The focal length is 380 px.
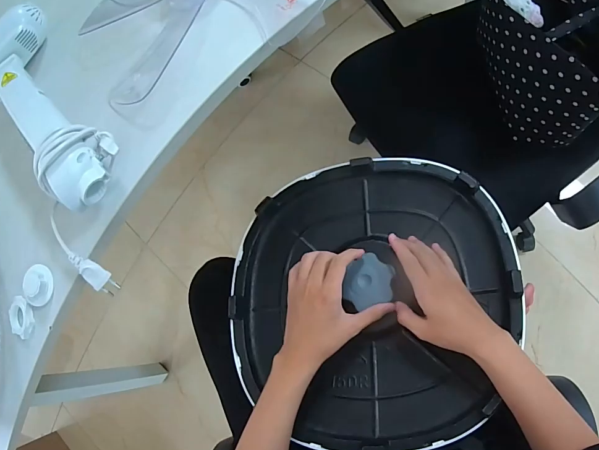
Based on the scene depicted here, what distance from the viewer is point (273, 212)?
1.848 feet

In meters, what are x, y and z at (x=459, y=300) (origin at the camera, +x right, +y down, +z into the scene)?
(0.182, 0.084, 0.398)

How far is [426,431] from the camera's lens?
0.386 meters

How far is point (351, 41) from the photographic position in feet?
4.216

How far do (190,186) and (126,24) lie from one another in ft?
2.801

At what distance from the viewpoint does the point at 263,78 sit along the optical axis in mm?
1286

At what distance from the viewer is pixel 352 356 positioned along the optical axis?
47.0 centimetres

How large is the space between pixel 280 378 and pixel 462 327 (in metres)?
0.219

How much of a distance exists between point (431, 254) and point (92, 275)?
40.3 cm

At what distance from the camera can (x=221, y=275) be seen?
59.1cm

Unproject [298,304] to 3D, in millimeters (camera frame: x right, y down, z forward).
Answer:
(-2, 94, 449)

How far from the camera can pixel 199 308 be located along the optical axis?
0.600 meters

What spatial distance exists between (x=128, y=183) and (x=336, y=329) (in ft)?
0.968

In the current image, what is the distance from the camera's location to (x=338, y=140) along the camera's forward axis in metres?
1.190

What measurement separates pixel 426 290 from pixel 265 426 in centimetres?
24.7

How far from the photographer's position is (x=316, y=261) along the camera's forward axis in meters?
0.467

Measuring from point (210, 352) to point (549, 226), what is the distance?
103.5cm

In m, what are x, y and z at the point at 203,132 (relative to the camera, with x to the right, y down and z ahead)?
(-0.345, -0.330, 1.293)
